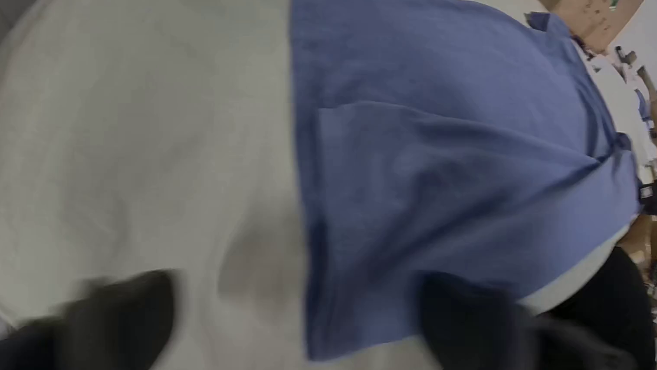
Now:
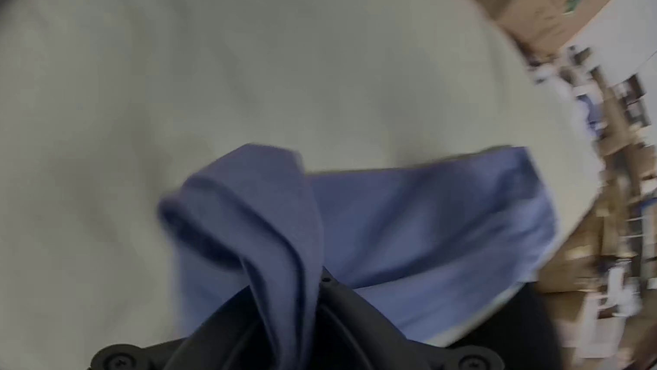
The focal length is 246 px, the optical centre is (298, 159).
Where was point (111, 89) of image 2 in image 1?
[255, 2]
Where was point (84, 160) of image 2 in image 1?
[230, 53]
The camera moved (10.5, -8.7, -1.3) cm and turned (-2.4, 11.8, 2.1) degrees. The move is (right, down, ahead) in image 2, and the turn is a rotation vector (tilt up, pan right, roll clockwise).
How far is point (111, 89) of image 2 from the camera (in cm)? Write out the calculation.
Same point in image 1: (255, 2)
Lens distortion: too large to triangulate
Estimated depth ≈ 20.1 cm
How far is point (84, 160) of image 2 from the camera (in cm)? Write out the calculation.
Same point in image 1: (230, 53)
Lens distortion: too large to triangulate
Estimated depth ≈ 16.9 cm
